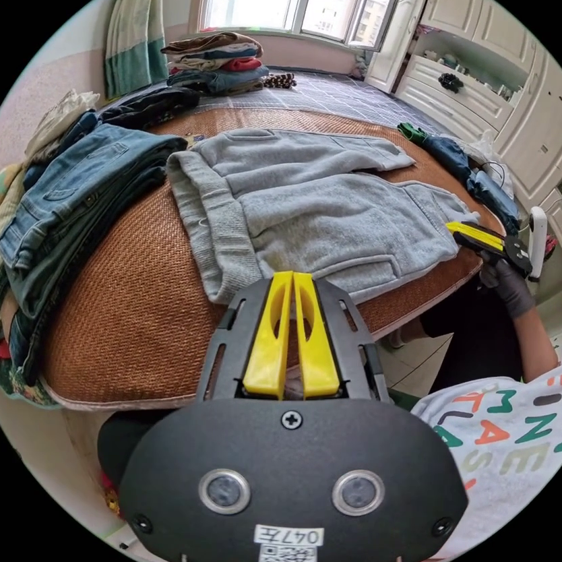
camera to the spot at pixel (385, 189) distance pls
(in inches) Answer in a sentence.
In this image, the depth of the spot at pixel (385, 189) is roughly 14.7 in.
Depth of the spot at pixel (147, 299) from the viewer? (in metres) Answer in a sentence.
Looking through the camera, the spot at pixel (147, 299) is about 0.220 m away.
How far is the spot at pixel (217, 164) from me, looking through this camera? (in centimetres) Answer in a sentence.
The camera is separated from the spot at pixel (217, 164) by 32.1 cm.
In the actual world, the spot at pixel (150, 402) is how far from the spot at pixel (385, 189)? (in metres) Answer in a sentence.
The real-world distance between the spot at pixel (150, 402) and the spot at pixel (385, 189) is approximately 0.587 m.
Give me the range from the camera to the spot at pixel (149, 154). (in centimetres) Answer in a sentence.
The spot at pixel (149, 154) sits 29.8 cm from the camera.
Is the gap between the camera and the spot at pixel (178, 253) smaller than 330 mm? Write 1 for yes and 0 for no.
1
